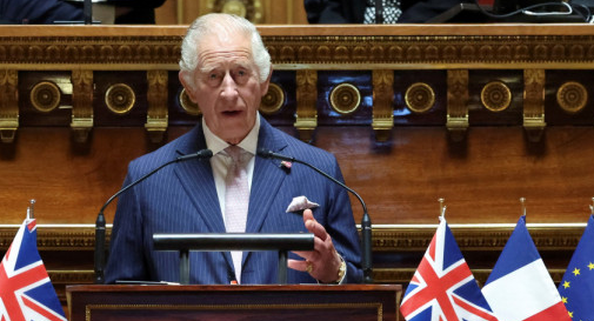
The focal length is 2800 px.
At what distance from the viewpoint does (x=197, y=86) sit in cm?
777

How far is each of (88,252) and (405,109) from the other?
3.69 feet

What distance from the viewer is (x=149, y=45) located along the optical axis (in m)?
8.96

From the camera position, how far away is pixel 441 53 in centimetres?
899

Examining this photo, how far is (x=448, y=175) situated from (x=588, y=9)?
0.89 meters

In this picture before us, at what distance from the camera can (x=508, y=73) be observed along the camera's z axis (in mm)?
9076

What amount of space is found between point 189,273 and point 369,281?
61 centimetres

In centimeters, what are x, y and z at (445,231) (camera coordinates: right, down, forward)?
(44, 21, 824)

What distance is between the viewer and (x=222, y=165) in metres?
7.88

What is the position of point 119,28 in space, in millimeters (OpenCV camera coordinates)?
(-568, -421, 8927)

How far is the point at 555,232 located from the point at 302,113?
91 cm

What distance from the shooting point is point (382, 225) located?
889 centimetres

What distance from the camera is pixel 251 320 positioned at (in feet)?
19.7

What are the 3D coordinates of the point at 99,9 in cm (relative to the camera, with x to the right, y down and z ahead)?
(-69, -53, 980)

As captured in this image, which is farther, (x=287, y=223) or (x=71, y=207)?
(x=71, y=207)

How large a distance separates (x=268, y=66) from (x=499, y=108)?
1.46 m

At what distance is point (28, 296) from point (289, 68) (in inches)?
51.9

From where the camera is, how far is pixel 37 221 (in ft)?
29.2

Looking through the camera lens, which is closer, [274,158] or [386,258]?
[274,158]

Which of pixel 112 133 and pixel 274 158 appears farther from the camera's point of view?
pixel 112 133

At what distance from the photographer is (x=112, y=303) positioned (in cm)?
602
